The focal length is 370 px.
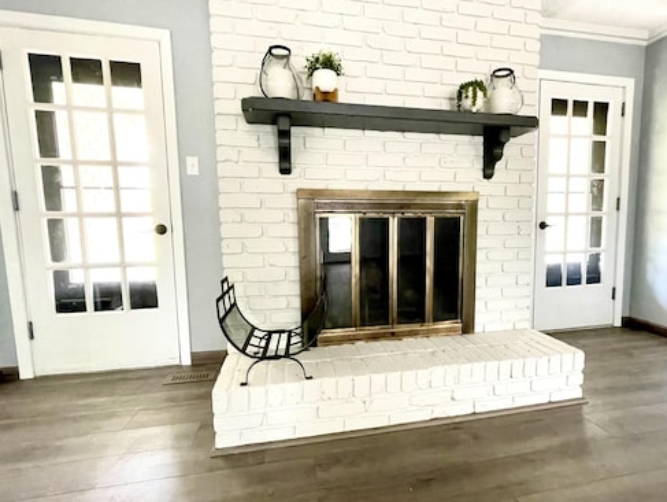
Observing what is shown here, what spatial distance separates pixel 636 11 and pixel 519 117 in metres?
1.71

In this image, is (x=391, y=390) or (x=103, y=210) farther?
(x=103, y=210)

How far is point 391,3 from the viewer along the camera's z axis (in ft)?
6.49

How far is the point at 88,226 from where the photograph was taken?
8.04 ft

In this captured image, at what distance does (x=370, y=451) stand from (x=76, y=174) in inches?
90.0

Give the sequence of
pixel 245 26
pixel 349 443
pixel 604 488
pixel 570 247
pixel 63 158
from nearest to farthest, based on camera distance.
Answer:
1. pixel 604 488
2. pixel 349 443
3. pixel 245 26
4. pixel 63 158
5. pixel 570 247

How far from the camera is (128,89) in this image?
2.41 metres

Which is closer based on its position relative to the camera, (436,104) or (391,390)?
(391,390)

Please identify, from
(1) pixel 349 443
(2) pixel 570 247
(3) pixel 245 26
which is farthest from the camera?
(2) pixel 570 247

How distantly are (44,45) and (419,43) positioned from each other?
6.90 feet

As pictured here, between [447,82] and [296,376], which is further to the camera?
[447,82]

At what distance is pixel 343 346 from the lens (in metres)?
2.02

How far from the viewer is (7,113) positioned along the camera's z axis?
7.70 ft

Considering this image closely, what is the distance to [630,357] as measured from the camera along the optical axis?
7.62 ft

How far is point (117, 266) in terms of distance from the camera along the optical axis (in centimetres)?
247

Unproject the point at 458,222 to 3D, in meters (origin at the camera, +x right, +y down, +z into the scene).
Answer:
(0.74, -0.16, 2.13)

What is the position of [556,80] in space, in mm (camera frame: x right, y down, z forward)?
(1712, -1297, 2716)

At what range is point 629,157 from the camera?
2.85 metres

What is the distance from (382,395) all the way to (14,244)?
7.49 feet

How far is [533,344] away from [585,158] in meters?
1.79

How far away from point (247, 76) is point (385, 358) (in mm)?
1557

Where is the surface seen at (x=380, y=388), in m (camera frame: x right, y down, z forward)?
(0.22, 0.63, 1.68)

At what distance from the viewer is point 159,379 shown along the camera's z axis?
233 cm
